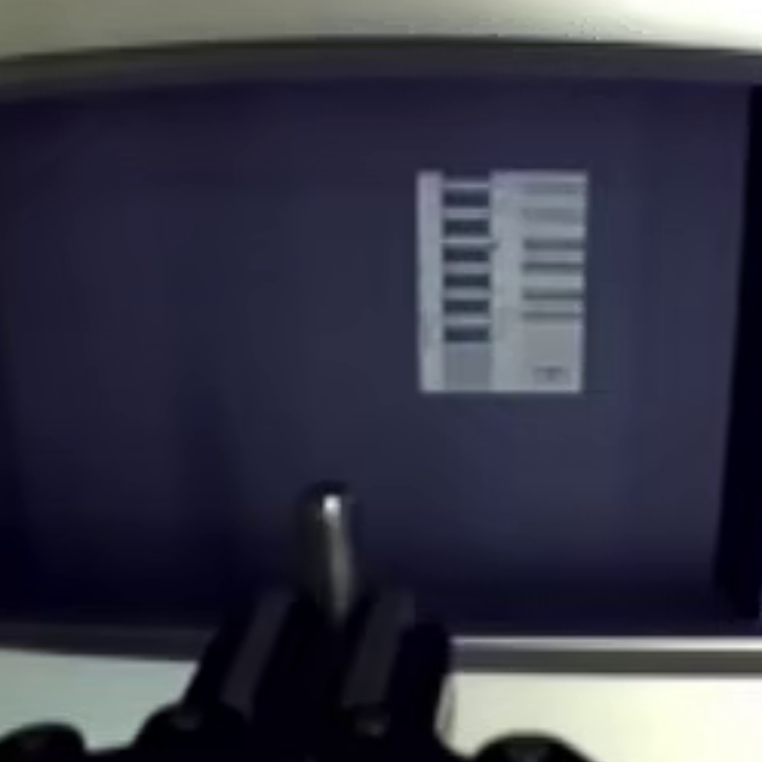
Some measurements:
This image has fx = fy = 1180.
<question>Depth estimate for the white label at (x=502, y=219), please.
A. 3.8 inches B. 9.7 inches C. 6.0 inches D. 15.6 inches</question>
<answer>B. 9.7 inches</answer>
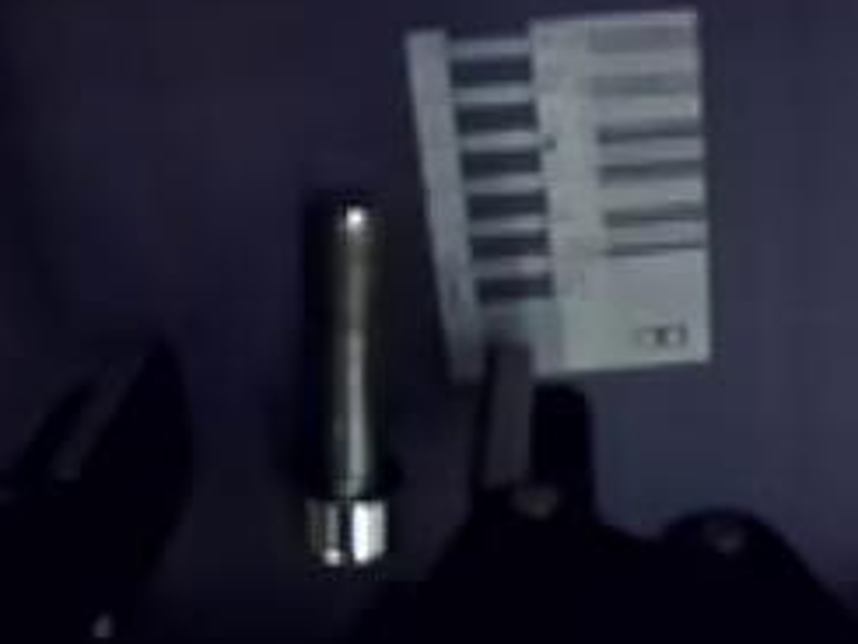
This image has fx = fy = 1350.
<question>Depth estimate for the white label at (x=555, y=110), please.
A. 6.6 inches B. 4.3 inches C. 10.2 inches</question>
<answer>A. 6.6 inches</answer>
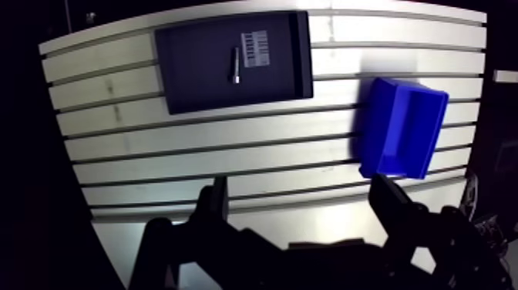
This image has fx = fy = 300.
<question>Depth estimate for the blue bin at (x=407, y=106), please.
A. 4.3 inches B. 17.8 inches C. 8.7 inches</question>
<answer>B. 17.8 inches</answer>
